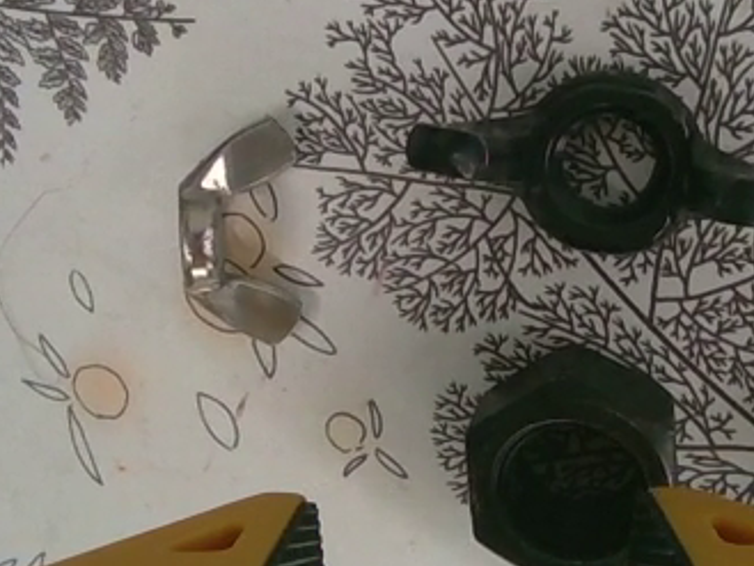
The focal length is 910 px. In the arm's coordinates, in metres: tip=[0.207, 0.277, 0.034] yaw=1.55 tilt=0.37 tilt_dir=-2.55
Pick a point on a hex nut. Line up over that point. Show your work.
Hex nut: pixel (569, 461)
Spot straight below the gripper: (497, 490)
Offset right in the picture ≈ 0.007 m
Offset up in the picture ≈ -0.001 m
Picture right, in the arm's axes = (cos(yaw), sin(yaw)) = (cos(1.55), sin(1.55)) = (0.021, 1.000)
Picture up, in the arm's axes = (-sin(yaw), cos(yaw)) = (-1.000, 0.021)
Move = offset right × picture right + offset up × picture up = 0.007 × (0.021, 1.000) + (-0.001) × (-1.000, 0.021) = (0.001, 0.007) m
New position = tip + move = (0.207, 0.277) + (0.001, 0.007) = (0.208, 0.284) m
Length of the move = √(0.001² + 0.007²) = 0.007 m
Lined up before the move (within 0.02 m)? 0.007 < 0.02, so yes
